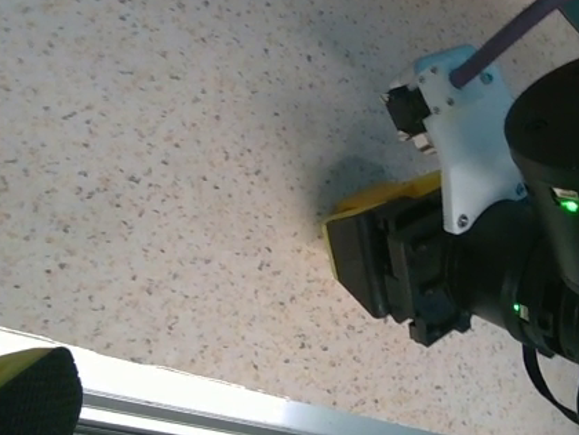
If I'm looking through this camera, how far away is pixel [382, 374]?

approximately 36.1 centimeters

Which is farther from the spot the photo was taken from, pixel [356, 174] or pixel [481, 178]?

pixel [356, 174]

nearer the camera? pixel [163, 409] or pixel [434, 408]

pixel [163, 409]

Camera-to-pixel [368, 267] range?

approximately 26.7 centimeters

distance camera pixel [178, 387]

approximately 30.0 centimeters

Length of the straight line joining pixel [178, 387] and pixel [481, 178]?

approximately 19.3 centimeters

